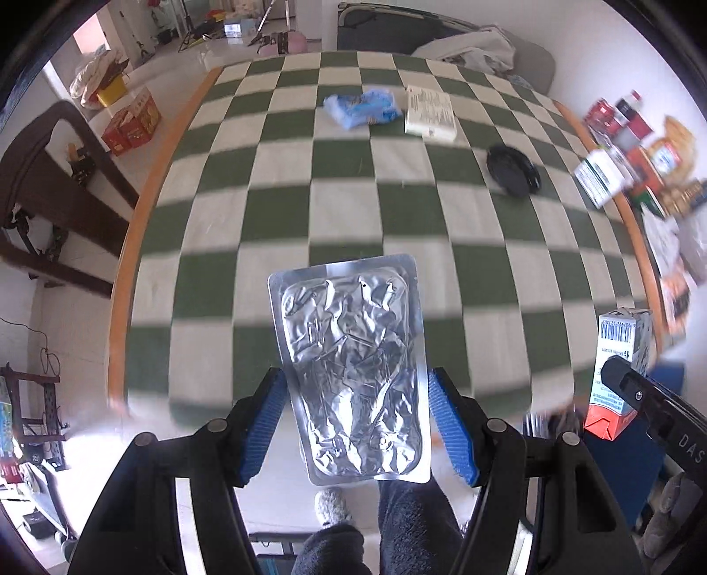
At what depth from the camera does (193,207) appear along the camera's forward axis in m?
0.28

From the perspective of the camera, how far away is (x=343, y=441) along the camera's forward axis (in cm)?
10.5

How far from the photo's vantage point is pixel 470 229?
28.9cm

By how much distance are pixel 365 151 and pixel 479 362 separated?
0.933ft

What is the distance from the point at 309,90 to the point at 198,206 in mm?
273

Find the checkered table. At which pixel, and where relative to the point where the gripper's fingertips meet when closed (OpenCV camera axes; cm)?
(274,212), offset (-9.0, -13.2, 15.0)

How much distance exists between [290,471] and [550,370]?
3.081 ft

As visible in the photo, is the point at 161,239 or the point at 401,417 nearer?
the point at 401,417

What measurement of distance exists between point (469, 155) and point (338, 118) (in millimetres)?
194

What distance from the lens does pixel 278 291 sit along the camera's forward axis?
0.11 meters

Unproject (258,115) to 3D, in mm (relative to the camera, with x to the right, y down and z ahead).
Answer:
(-151, -286, 329)

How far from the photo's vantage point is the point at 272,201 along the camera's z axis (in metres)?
0.28

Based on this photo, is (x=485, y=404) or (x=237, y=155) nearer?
(x=485, y=404)

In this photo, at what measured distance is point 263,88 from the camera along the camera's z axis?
353 mm

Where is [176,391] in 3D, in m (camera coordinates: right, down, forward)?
(-0.184, 0.094, 0.222)

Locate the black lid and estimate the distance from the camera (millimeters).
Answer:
(512, 170), 311 millimeters

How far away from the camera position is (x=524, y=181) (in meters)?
0.31

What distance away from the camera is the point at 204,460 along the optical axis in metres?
0.05

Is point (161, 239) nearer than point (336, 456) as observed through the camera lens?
No
